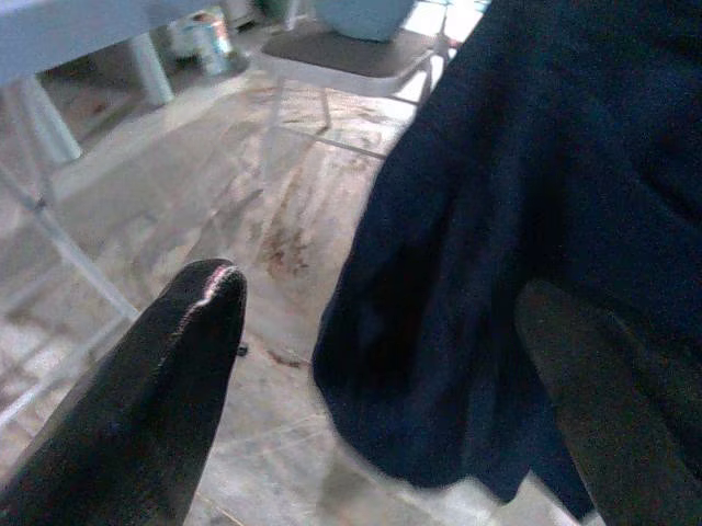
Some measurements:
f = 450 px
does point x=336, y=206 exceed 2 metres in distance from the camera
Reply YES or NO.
NO
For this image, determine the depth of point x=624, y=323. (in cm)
about 7.2 centimetres
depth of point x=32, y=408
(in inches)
about 32.9 inches
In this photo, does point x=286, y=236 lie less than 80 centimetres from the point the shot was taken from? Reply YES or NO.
NO
